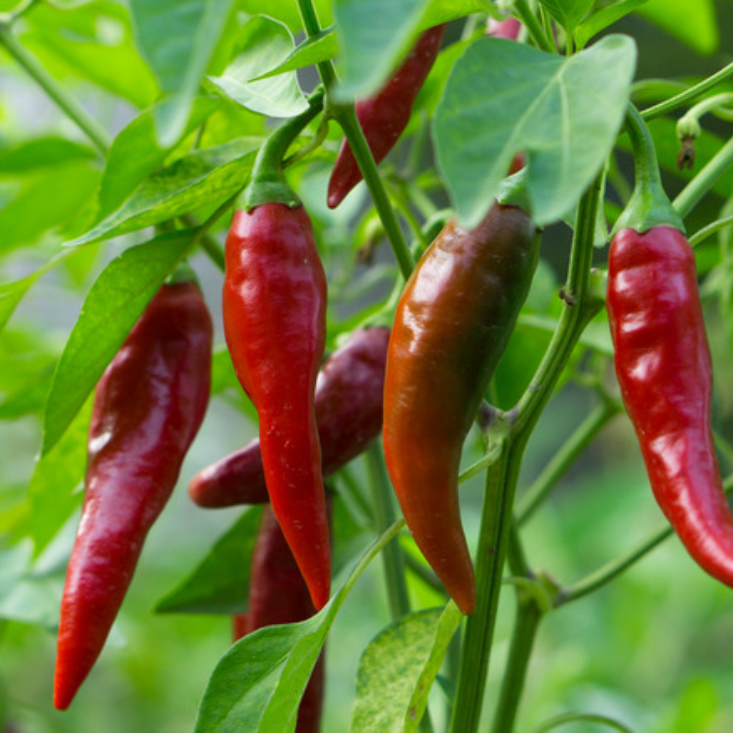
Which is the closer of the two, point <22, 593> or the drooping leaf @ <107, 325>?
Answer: the drooping leaf @ <107, 325>
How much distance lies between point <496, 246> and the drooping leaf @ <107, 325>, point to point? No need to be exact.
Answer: 0.09 metres
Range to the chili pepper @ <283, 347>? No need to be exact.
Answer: 0.38 metres
